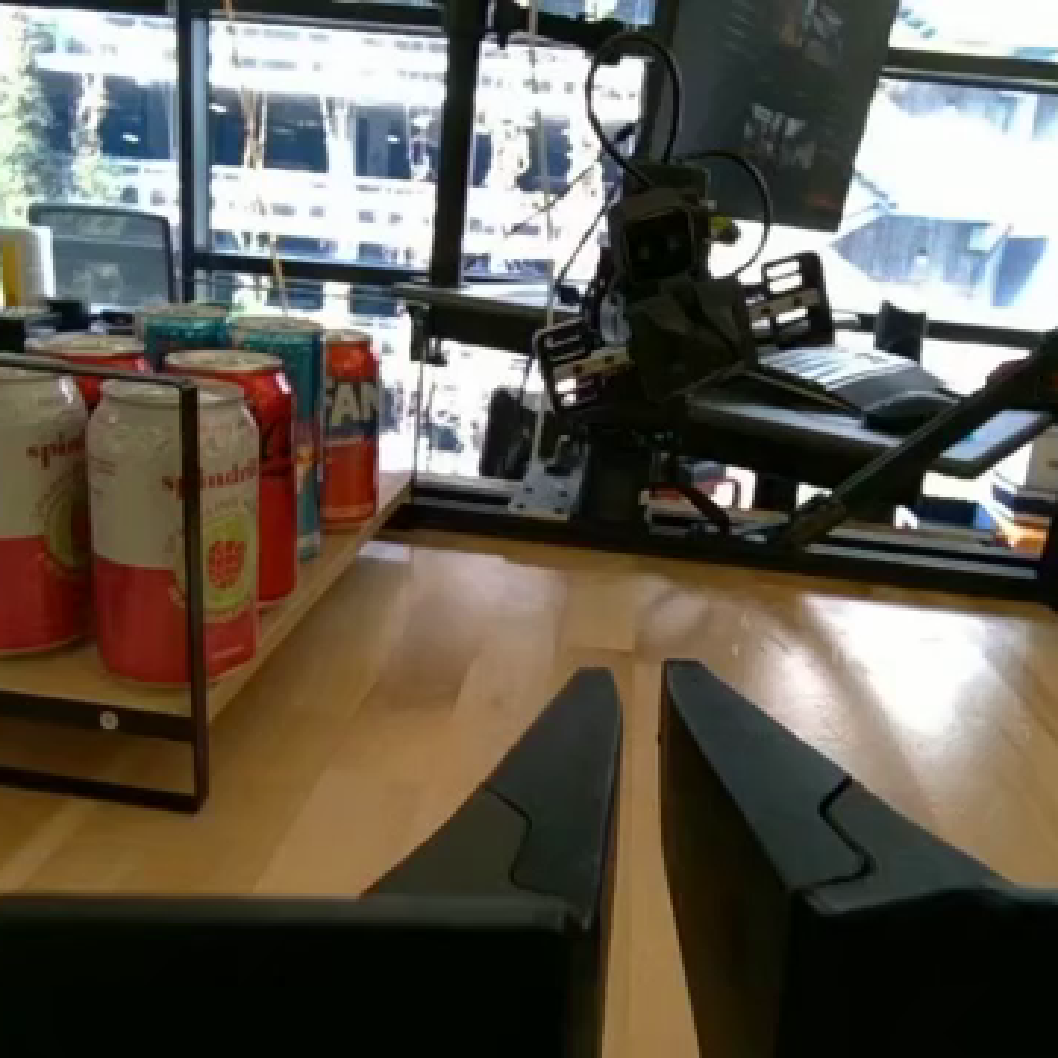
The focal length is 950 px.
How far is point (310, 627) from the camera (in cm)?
57.2
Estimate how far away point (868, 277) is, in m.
3.456
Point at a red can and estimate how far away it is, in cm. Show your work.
Location: (354, 371)
Opposite edges: (348, 528), (354, 334)
Apparent size = √((354 − 348)² + (528 − 334)²) = 194 px
Physical size ≈ 12.1 cm
Depth = focal length × physical size ÷ apparent size = 950 × 12.1 ÷ 194 = 59.3 cm
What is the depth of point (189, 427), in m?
0.340
